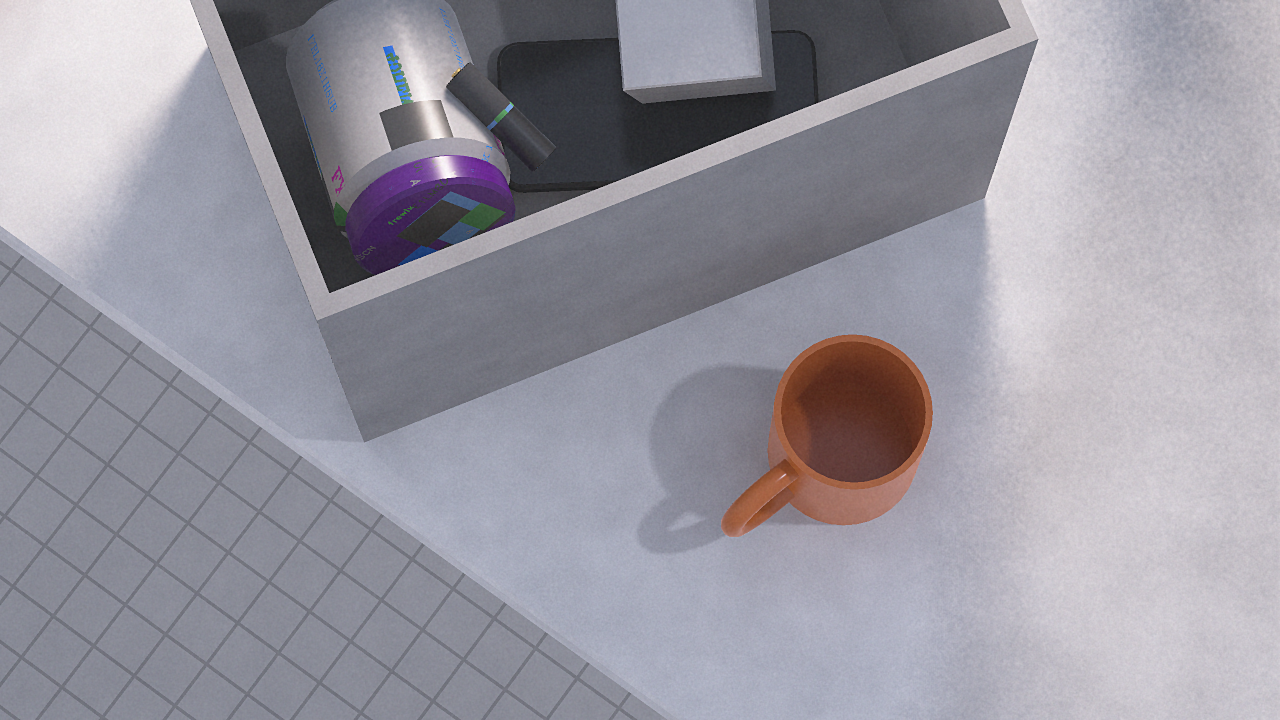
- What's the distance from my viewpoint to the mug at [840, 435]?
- 1.51 m
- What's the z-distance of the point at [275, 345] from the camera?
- 1.52 m
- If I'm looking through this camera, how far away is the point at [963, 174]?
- 1.48 m
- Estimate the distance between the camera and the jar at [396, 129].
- 1.38 m
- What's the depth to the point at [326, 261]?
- 1.53 m
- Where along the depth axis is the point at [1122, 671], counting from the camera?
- 1.49 m
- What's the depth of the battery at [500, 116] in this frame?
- 1.39 m
